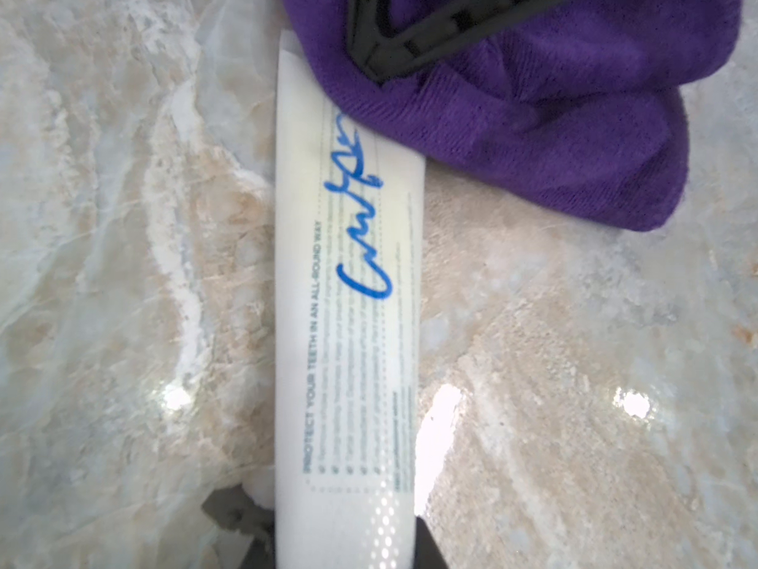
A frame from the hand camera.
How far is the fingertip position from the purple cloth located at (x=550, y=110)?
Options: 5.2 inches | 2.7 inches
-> 5.2 inches
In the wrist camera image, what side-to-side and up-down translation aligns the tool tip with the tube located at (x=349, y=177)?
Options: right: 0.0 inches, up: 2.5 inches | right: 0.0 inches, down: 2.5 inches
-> right: 0.0 inches, up: 2.5 inches
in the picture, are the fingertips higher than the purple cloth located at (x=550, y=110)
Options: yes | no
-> no
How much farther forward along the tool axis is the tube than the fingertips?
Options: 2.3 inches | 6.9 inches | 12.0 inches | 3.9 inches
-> 2.3 inches
